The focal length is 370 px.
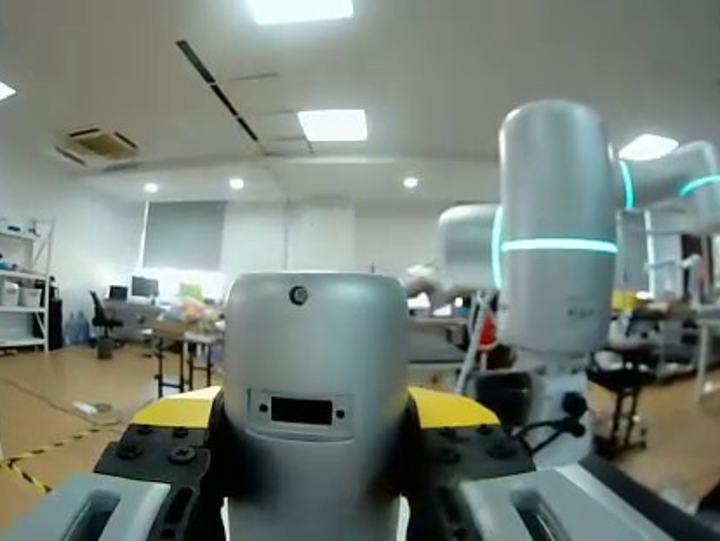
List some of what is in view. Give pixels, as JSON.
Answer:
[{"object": "probe", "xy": [313, 341]}]

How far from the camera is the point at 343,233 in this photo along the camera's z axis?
515.6 cm

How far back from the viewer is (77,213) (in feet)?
13.549

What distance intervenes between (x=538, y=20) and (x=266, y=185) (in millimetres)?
3930

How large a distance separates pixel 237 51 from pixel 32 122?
2.603 meters

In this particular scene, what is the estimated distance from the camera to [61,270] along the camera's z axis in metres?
3.905

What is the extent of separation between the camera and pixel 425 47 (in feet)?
7.086

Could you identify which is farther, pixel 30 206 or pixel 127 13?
pixel 30 206

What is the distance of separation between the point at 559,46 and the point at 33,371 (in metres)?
5.328

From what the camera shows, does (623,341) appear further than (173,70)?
No

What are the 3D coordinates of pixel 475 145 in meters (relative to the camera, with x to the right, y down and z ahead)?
(1.285, -1.329, 3.718)

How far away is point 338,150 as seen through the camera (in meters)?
3.920

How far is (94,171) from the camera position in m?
3.979

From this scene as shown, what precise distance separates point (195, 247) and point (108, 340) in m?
1.888

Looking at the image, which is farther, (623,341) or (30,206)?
(30,206)

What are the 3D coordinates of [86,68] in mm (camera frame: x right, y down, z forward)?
(-2078, -1513, 1920)

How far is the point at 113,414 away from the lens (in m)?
2.177

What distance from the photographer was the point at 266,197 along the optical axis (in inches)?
204.98
